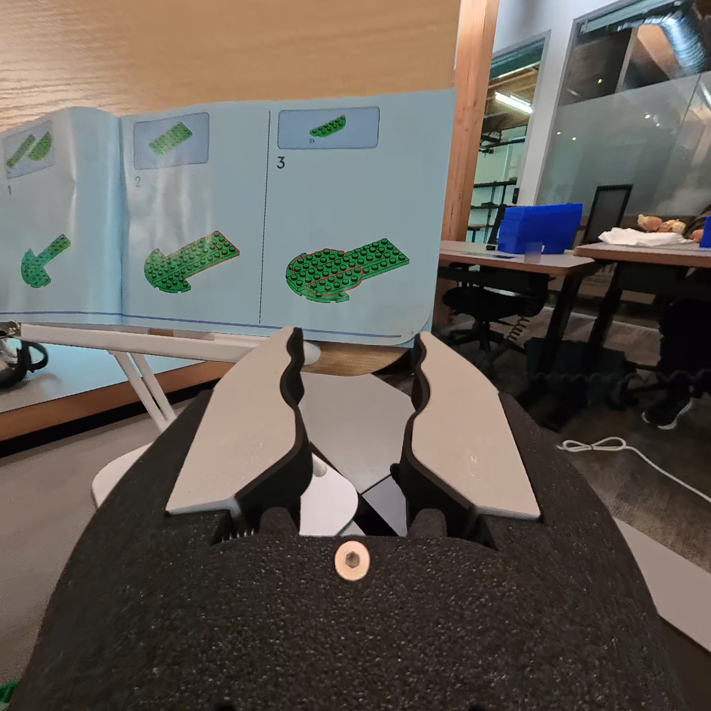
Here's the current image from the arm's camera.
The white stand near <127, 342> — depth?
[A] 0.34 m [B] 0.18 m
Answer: [B] 0.18 m
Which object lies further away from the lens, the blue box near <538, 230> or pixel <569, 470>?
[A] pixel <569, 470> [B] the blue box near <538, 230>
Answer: [B] the blue box near <538, 230>
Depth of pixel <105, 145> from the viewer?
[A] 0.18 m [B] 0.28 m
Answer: [A] 0.18 m
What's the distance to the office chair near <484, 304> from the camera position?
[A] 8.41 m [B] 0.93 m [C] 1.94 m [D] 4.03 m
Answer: [C] 1.94 m
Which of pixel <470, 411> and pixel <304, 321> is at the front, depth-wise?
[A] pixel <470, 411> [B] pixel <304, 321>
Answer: [A] pixel <470, 411>
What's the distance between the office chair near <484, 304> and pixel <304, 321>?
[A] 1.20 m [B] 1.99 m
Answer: [B] 1.99 m
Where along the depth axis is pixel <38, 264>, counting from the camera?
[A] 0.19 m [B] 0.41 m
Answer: [A] 0.19 m
